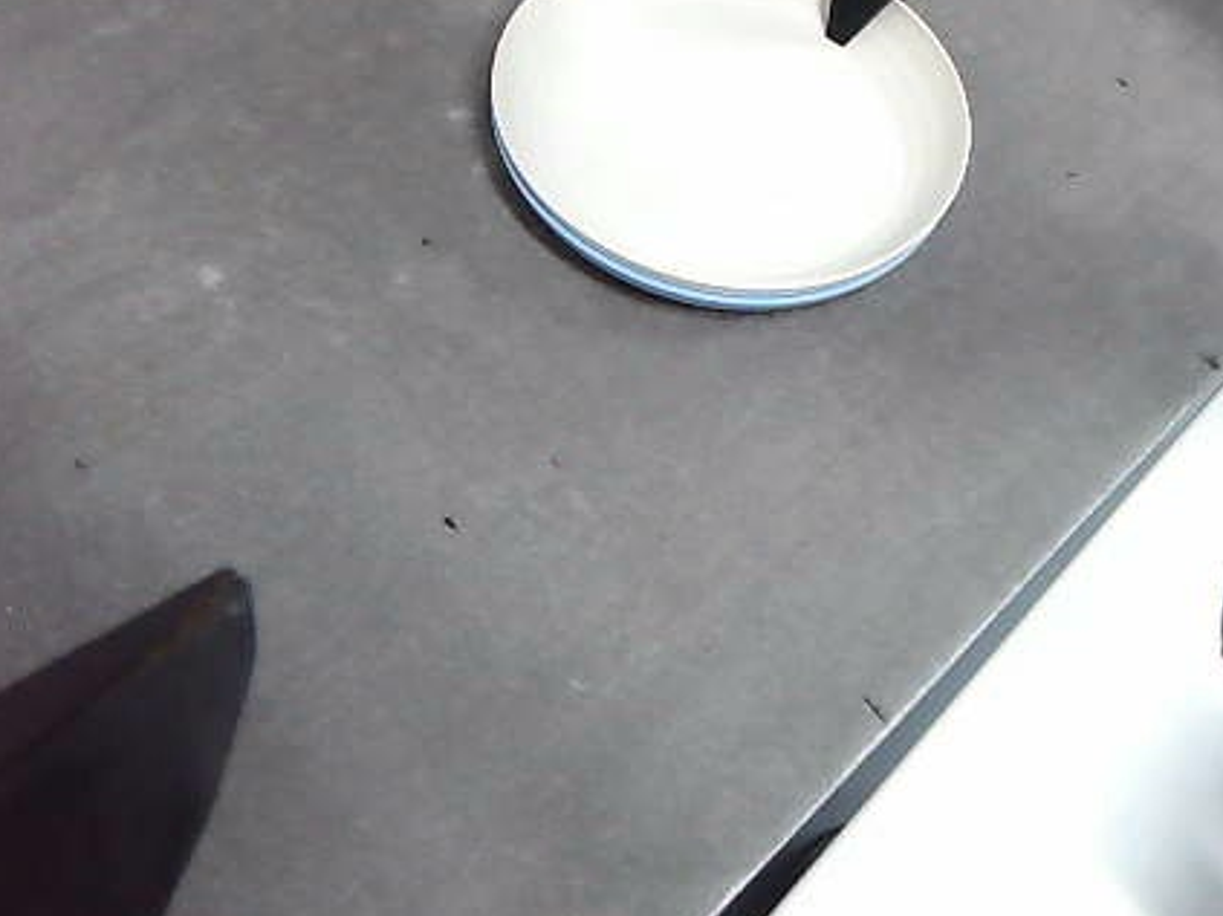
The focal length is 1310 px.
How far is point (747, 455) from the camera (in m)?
0.490
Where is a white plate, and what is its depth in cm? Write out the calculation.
Pixel: (732, 160)
Opposite edges: (495, 61), (960, 177)
Size in pixels = sqrt((960 - 495)^2 + (177 - 61)^2) = 479 px
Actual size ≈ 20.2 cm
Distance = focal length * actual size / size in pixels = 1310 * 20.2 / 479 = 55.2 cm
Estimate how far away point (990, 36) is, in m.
0.647
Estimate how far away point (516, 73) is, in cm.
54.7
